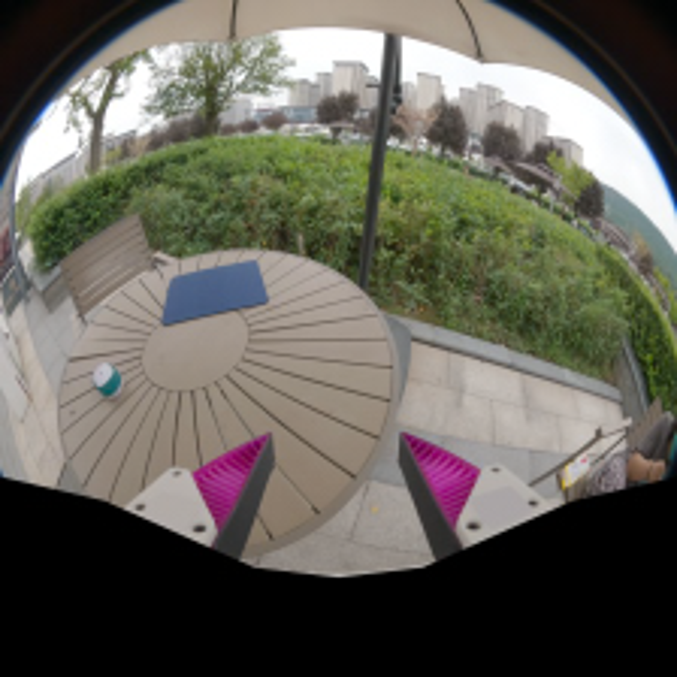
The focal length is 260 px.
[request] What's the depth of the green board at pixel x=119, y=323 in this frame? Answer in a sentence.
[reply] No green board in view, so I can't say.
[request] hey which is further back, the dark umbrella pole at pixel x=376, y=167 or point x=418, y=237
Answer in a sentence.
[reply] That would be point x=418, y=237.
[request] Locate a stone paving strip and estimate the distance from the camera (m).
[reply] x=500, y=394, 1.4 m
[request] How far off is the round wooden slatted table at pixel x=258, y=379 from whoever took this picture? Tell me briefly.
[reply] Depth: 0.4 m.
